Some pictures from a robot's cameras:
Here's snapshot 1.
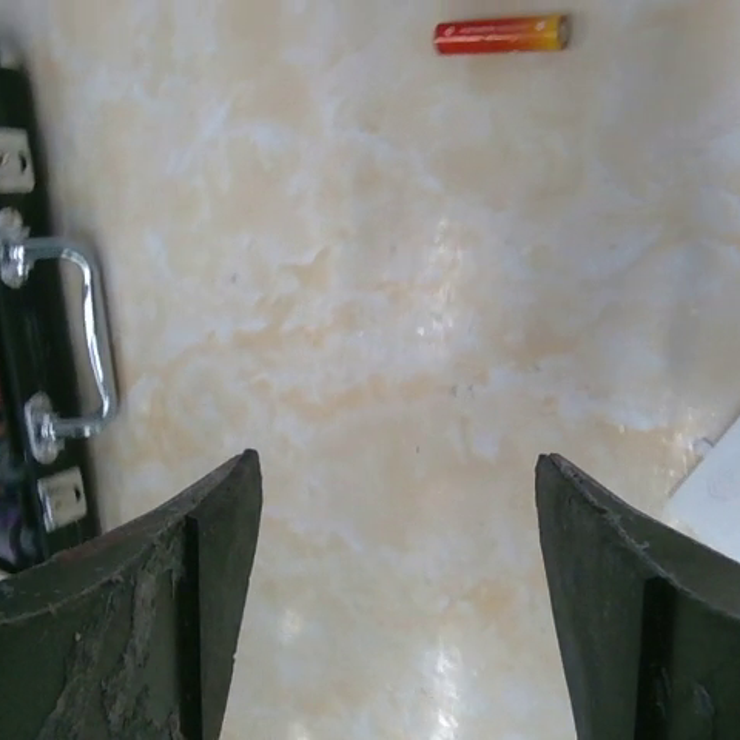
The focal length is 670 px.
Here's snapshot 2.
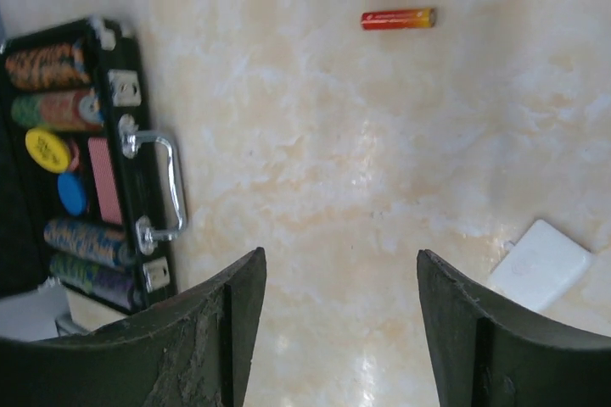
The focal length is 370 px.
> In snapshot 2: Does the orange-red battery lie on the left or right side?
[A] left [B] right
B
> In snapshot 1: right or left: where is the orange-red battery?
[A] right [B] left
A
